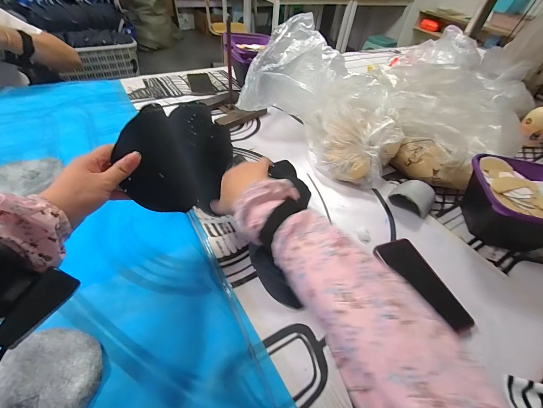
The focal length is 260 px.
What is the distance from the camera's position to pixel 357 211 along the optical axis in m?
0.555

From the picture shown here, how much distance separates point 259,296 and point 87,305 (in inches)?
9.58

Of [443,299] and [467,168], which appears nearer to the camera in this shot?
[443,299]

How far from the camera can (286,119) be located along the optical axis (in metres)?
0.791

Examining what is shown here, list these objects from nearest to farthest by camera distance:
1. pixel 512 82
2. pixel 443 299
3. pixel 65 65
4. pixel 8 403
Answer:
1. pixel 8 403
2. pixel 443 299
3. pixel 512 82
4. pixel 65 65

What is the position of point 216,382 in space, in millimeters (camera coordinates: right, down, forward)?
(-67, 219, 318)

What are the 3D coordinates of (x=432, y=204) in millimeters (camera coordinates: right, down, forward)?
(350, 2, 567)

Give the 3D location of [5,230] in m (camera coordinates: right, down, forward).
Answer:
(-0.228, 0.023, 0.226)

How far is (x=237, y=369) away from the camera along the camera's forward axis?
330 mm

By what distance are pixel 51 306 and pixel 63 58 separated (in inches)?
39.39

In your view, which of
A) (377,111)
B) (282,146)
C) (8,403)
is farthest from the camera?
(282,146)

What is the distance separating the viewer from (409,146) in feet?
2.044

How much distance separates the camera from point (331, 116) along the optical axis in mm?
643

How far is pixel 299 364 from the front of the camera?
34.6 cm

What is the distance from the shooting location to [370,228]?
20.53 inches

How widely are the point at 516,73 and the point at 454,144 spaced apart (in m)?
0.460

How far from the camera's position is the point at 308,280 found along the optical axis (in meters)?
0.231

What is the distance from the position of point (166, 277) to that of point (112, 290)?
74 millimetres

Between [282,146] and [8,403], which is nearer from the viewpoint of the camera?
[8,403]

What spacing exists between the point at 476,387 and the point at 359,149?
19.93 inches

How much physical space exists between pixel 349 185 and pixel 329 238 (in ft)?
1.283

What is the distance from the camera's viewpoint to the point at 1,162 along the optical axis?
0.580 m

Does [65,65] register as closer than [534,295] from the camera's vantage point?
No
